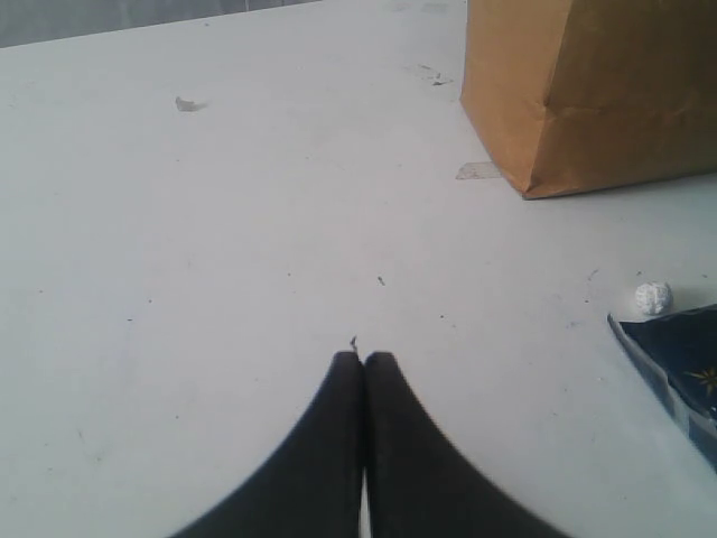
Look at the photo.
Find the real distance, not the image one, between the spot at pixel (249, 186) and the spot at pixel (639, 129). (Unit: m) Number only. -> 0.258
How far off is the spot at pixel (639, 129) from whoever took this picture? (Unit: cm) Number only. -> 34.0
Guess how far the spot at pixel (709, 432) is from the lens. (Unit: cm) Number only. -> 23.0
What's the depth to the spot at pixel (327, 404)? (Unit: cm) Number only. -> 9.2
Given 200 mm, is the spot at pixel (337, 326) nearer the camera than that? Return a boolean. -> false
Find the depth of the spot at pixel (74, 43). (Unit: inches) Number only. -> 23.9
